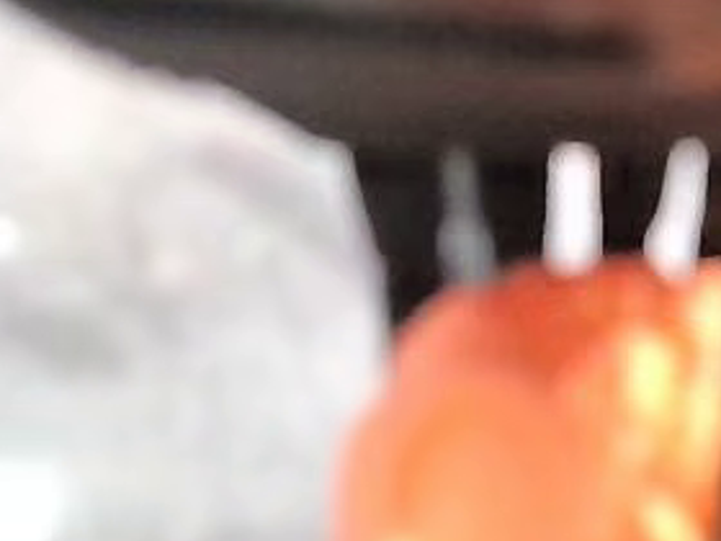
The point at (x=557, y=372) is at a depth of 104 mm.
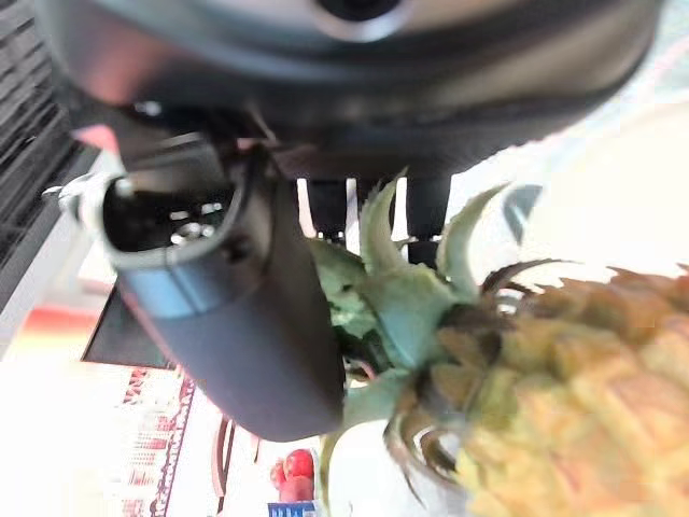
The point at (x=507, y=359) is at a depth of 88 mm.
